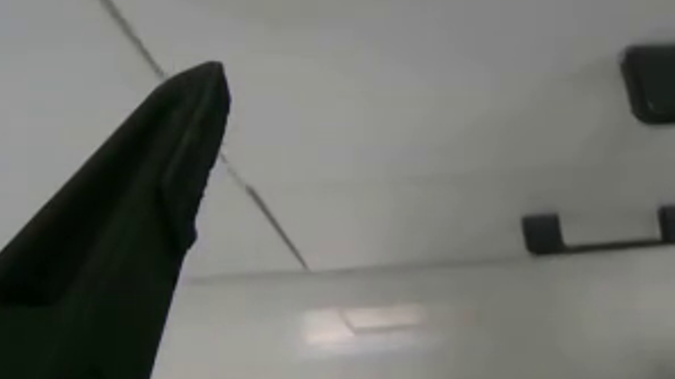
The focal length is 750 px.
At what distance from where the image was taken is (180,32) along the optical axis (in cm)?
19.4

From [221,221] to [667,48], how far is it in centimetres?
23.1

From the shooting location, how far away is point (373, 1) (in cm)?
18.1

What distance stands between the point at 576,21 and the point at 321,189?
0.517 ft

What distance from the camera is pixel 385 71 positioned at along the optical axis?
0.217 meters

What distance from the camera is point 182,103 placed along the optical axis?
11.8 centimetres

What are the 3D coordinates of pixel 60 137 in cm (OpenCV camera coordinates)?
(-8.9, -1.8, 25.6)

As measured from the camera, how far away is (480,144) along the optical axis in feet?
0.910

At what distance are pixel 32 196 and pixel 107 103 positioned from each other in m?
0.100

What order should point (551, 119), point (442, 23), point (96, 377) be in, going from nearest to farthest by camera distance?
point (96, 377)
point (442, 23)
point (551, 119)

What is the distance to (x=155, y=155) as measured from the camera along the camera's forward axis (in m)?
0.109

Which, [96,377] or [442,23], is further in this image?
[442,23]

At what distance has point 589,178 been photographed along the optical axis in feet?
1.057

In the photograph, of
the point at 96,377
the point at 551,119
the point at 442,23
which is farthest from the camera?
the point at 551,119

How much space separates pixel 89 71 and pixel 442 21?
9.8cm

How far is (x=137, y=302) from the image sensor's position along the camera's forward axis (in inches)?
3.92

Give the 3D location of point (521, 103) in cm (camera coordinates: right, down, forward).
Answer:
(6.2, -2.9, 24.2)

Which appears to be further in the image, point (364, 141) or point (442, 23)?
point (364, 141)

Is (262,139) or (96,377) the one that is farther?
(262,139)

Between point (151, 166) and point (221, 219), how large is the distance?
260mm

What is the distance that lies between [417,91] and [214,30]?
69mm

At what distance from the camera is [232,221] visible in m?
0.368

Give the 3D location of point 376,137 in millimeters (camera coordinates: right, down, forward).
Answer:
(14, -19, 269)
